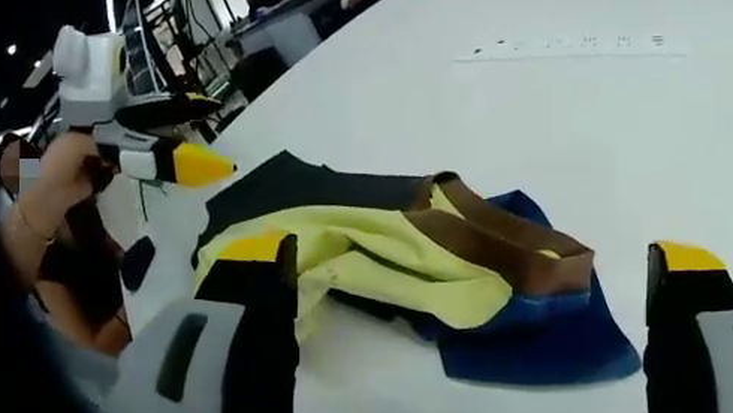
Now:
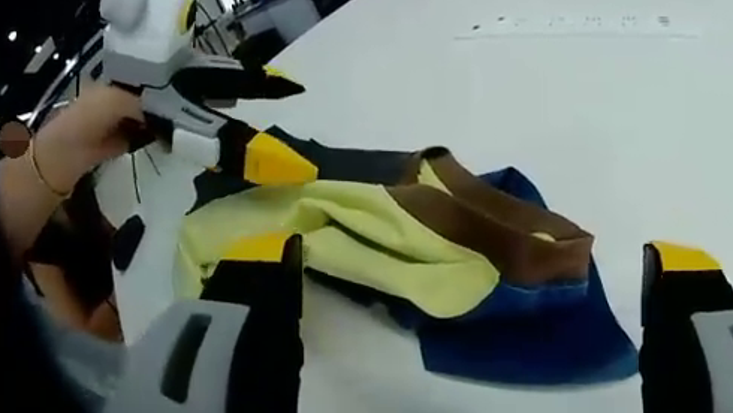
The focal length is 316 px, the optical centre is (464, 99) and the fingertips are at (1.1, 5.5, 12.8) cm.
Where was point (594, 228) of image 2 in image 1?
[596, 241]
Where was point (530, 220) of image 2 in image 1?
[536, 239]
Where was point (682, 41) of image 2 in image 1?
[676, 58]
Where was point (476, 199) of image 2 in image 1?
[486, 221]
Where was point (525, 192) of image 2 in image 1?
[531, 212]
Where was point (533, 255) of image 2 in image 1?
[540, 270]
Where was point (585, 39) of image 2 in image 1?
[582, 60]
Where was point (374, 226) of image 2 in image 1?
[395, 249]
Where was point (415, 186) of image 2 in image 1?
[428, 210]
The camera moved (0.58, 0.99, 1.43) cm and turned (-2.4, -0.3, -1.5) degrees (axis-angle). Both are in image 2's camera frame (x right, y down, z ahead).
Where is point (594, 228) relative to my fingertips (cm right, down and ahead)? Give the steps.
In image 1: (596, 241)
Lens distortion: too large to triangulate
Estimated depth ≈ 15.1 cm
Right of the camera ≈ 7.0 cm
Down from the camera ≈ 7.0 cm
From the fingertips = (right, down, depth) − fingertips = (7.0, 7.0, 15.1) − (1.1, 5.5, 12.8) = (5.9, 1.5, 2.3) cm
Between the fingers? no
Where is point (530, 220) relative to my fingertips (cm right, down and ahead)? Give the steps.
In image 1: (536, 239)
Lens distortion: small
Corrected for the turn = (536, 239) rotated by (2.4, 0.3, 1.5) degrees = (533, 225)
Parallax in y = 225 − 220 = 5 px, too small to triangulate
Estimated depth ≈ 13.5 cm
Right of the camera ≈ 3.0 cm
Down from the camera ≈ 5.5 cm
From the fingertips = (right, down, depth) − fingertips = (3.0, 5.5, 13.5) − (1.1, 5.5, 12.8) = (1.9, 0.0, 0.7) cm
Between the fingers? maybe
